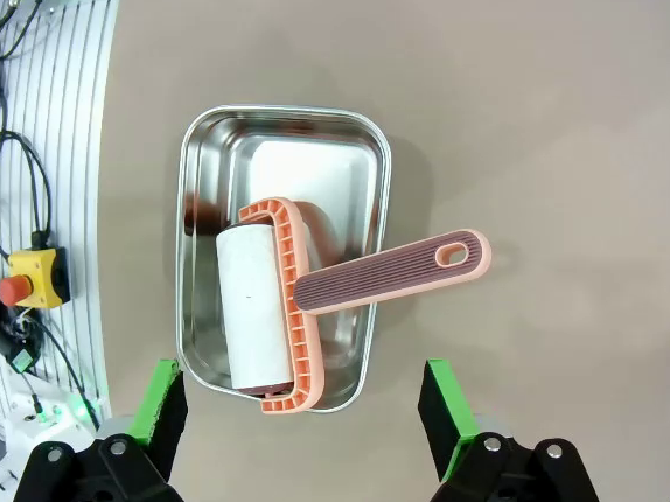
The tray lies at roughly 284 mm from the camera.
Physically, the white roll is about 103 mm in length.
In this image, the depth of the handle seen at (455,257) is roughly 195 mm.
